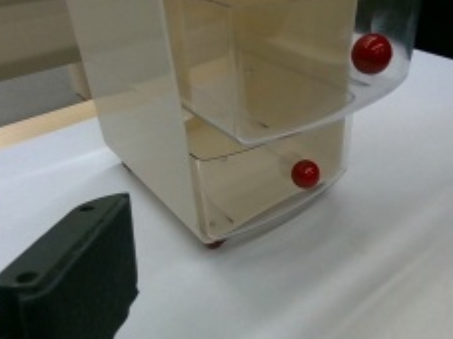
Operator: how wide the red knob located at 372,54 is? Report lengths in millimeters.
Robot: Probably around 17 mm.
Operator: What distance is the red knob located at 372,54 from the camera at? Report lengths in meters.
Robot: I'd say 0.185 m.
